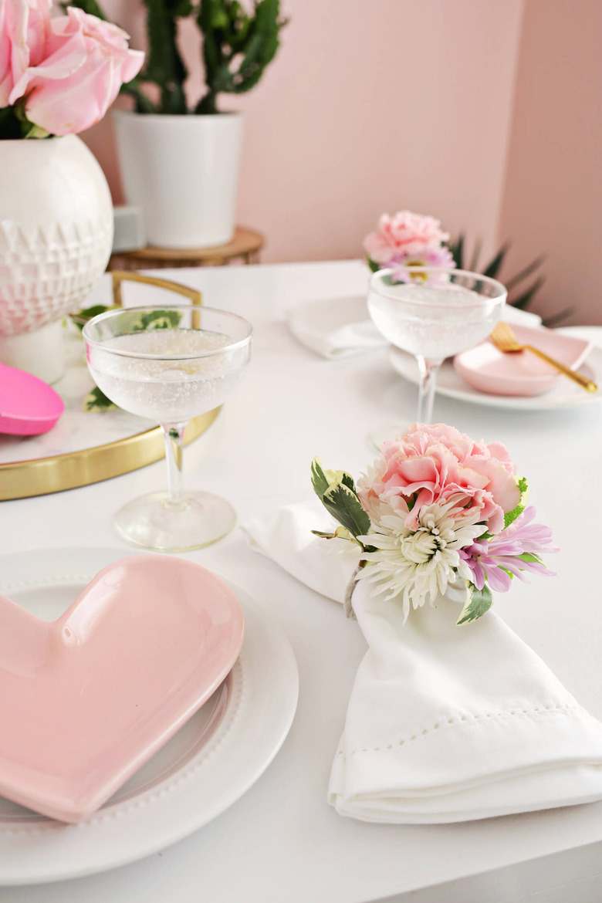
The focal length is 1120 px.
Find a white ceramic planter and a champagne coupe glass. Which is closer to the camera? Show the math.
White ceramic planter: at (181, 174), depth ≈ 164.2 cm
Champagne coupe glass: at (170, 394), depth ≈ 63.3 cm
Compare the depths: 63.3 < 164.2
Closer: champagne coupe glass
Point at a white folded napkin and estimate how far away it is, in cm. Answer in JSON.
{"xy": [355, 325], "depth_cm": 98.6}
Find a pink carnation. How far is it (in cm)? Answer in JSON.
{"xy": [443, 476], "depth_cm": 55.9}
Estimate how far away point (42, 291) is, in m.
0.753
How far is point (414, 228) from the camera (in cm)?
97.5
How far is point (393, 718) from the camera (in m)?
0.527
